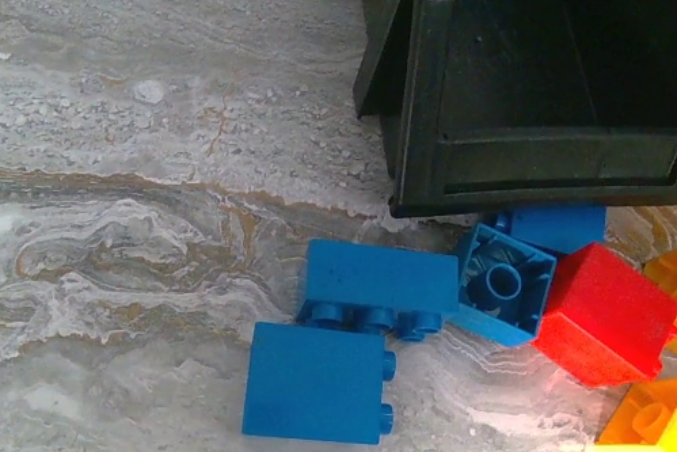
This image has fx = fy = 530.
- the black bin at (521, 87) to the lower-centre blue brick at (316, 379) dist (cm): 16.3
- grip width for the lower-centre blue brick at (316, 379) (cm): 3.8
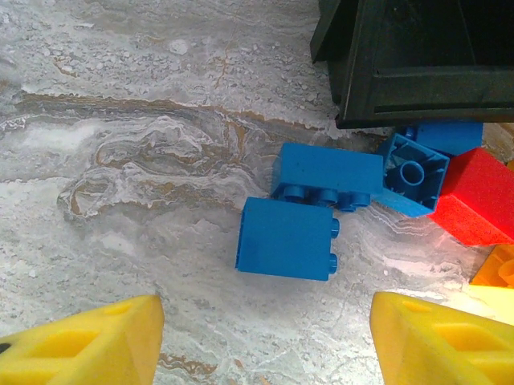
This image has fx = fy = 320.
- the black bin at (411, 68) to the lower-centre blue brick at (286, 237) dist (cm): 9.8
